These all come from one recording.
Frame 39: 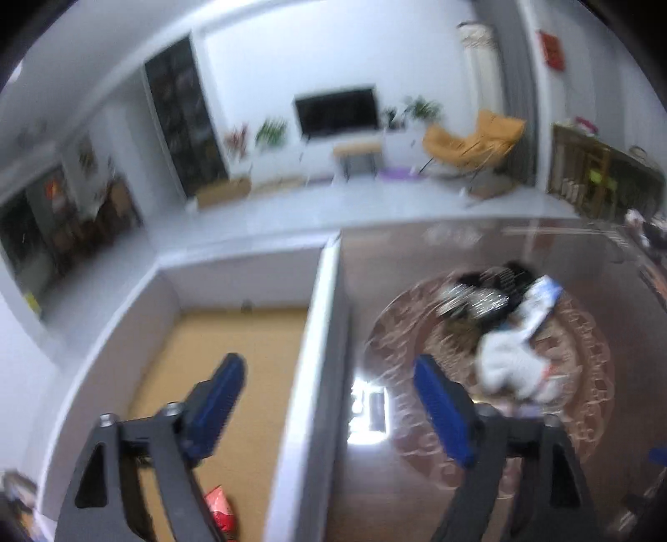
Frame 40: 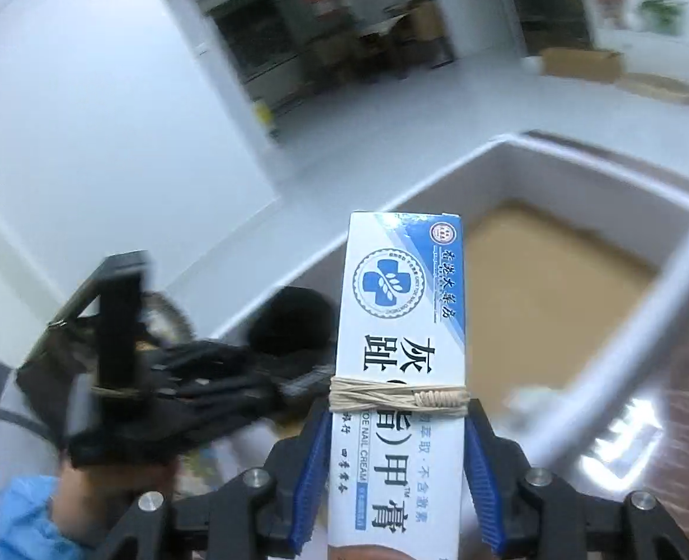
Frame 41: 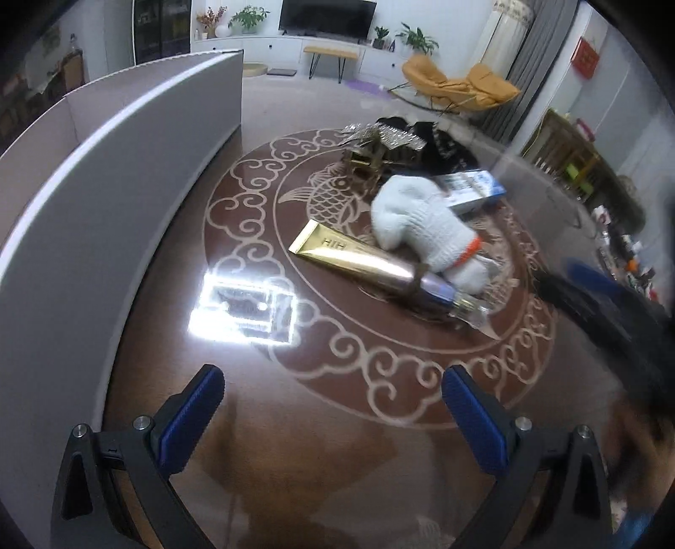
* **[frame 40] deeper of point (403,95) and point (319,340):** point (403,95)
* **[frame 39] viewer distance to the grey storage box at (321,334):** 0.20 m
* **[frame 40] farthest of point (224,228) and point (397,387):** point (224,228)
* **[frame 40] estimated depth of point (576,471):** 0.23 m
